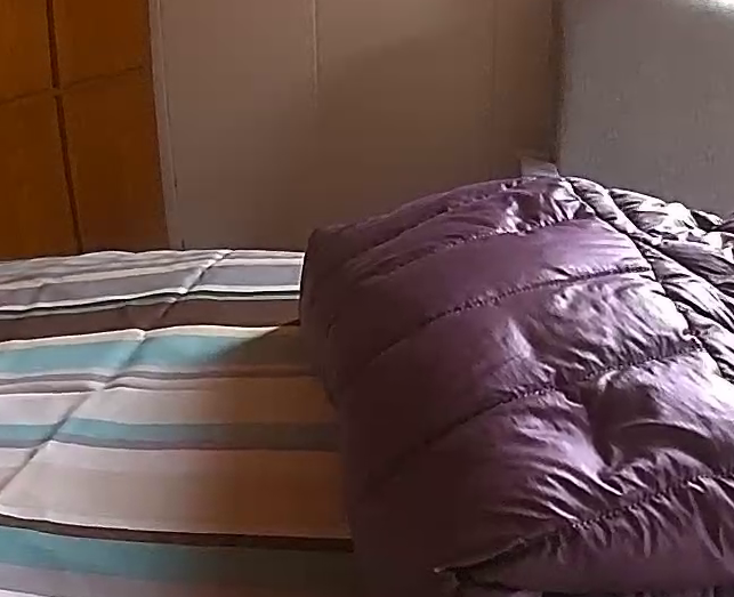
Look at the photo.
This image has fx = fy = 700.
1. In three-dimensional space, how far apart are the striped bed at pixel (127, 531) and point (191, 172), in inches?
59.0 in.
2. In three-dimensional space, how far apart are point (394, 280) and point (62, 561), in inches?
8.7 in.
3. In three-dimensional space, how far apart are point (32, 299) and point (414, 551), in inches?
21.2 in.
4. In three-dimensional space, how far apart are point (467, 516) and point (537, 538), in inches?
1.0 in.
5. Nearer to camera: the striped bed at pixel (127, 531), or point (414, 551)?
Point (414, 551).
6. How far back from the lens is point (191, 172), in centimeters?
172.1 cm.
